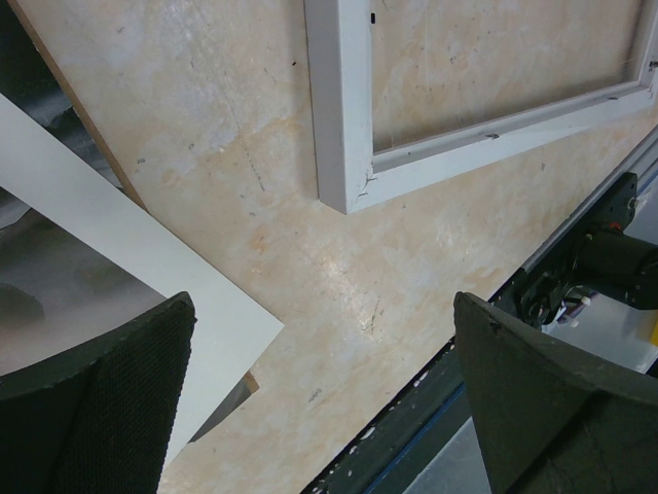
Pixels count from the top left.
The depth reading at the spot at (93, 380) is 8 cm.
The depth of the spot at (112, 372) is 9 cm.
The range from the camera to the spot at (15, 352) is 18 cm.
